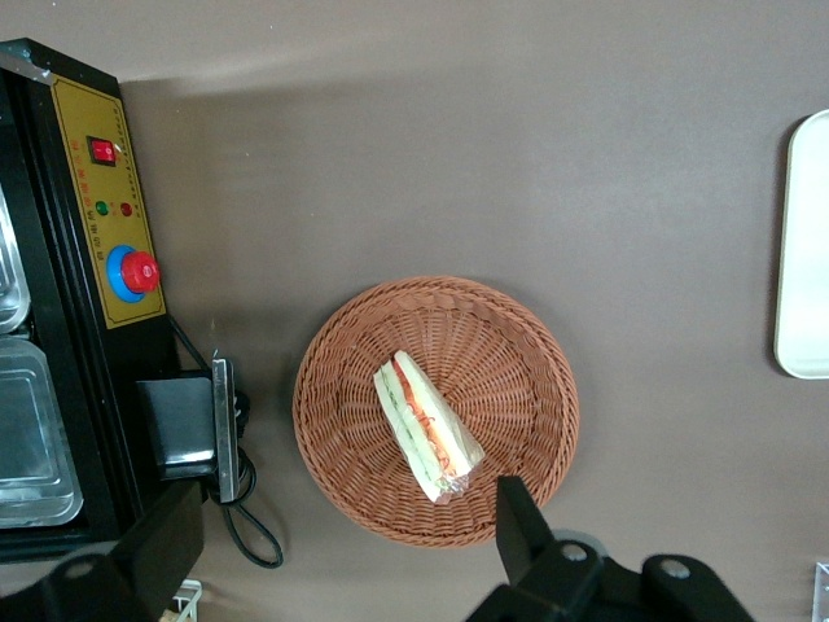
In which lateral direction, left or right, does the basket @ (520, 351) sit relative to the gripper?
Right.
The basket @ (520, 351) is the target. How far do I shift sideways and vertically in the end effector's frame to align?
Right: 12.2 centimeters; down: 4.5 centimeters.
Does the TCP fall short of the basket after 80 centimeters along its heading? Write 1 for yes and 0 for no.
0
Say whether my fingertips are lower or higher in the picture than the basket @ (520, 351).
Lower.
